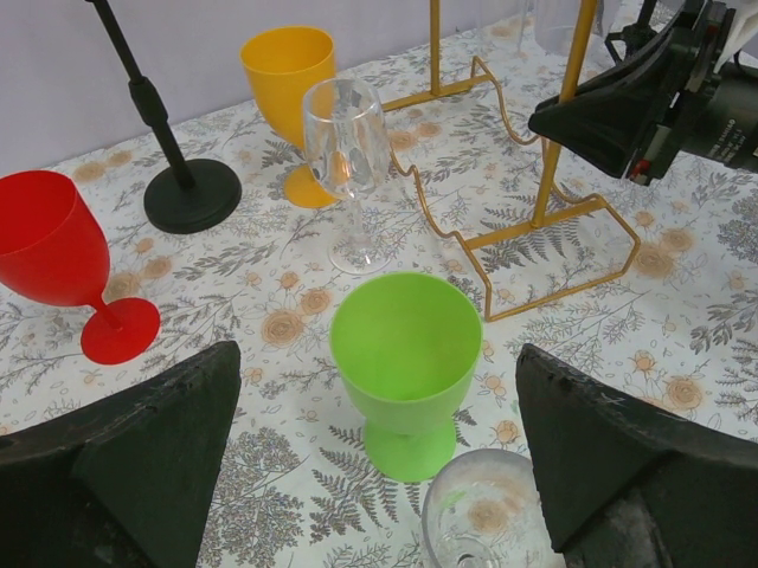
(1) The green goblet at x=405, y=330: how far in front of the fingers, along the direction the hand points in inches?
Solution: 4.4 inches
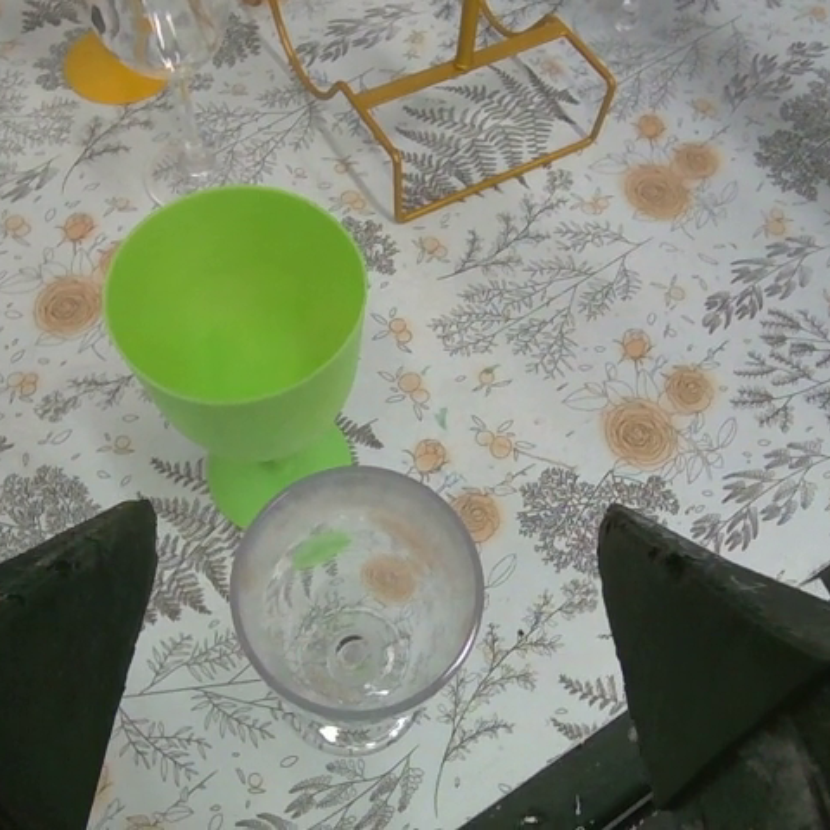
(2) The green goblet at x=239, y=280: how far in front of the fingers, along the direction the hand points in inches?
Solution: 5.7 inches
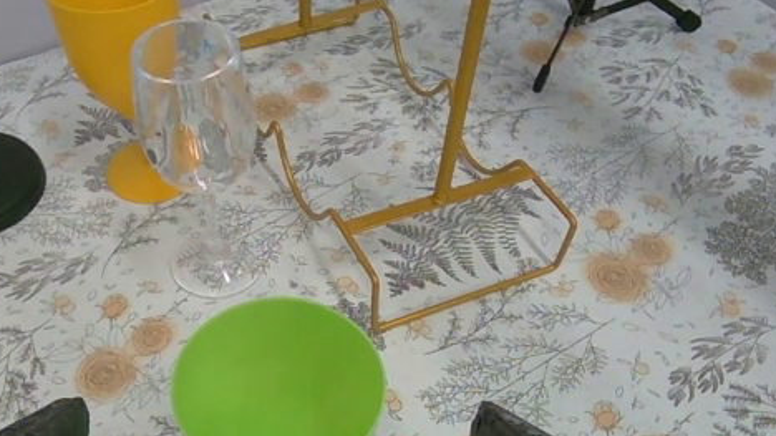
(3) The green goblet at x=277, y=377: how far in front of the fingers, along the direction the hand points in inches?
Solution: 4.5 inches
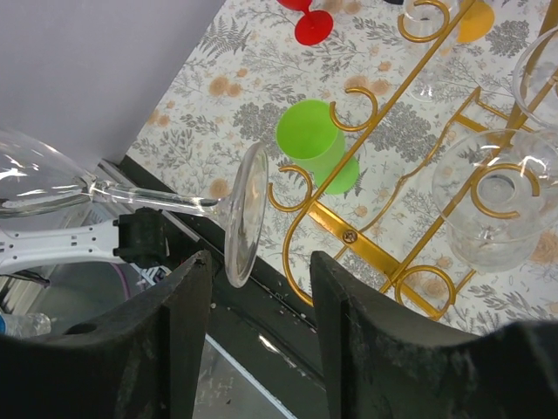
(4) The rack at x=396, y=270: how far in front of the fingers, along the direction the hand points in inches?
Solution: 1.7 inches
